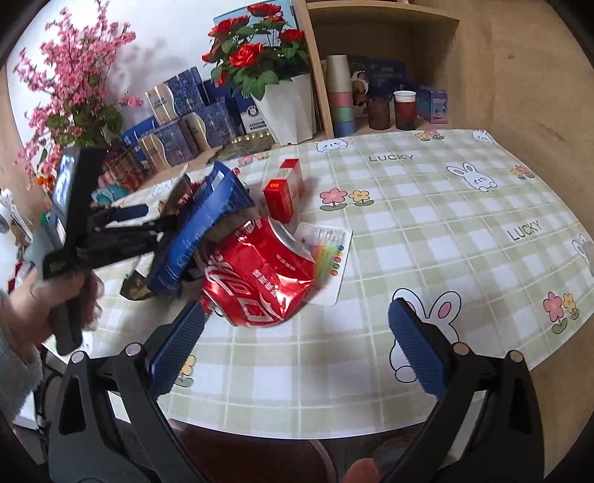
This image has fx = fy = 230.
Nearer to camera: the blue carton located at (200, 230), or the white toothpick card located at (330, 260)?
The blue carton.
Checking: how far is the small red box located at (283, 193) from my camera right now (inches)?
About 11.5 inches.
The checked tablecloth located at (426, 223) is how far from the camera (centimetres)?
About 26.3 centimetres.
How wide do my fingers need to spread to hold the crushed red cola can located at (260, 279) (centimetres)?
About 9.0 centimetres.
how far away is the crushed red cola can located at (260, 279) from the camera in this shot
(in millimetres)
About 211 millimetres.
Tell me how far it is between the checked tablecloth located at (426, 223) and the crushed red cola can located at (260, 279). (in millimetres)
About 216 millimetres.
